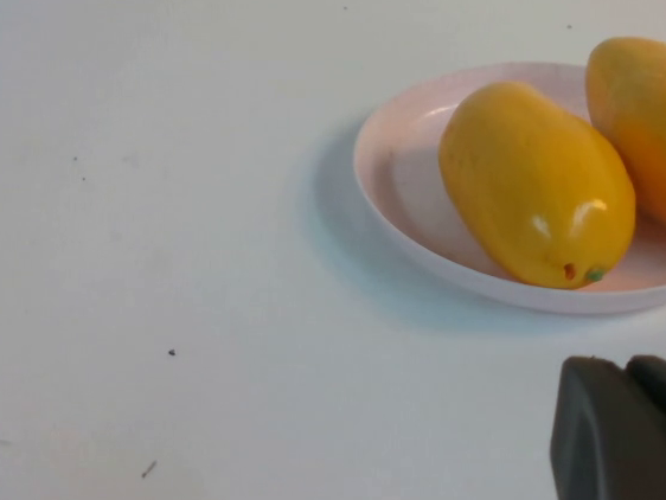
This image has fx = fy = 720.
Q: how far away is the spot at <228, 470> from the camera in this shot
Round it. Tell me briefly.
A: 9 in or so.
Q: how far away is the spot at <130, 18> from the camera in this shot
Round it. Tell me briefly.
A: 20 in or so.
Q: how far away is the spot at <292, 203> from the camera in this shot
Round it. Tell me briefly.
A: 14 in or so.
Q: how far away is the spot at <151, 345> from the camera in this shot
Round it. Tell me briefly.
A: 11 in or so.
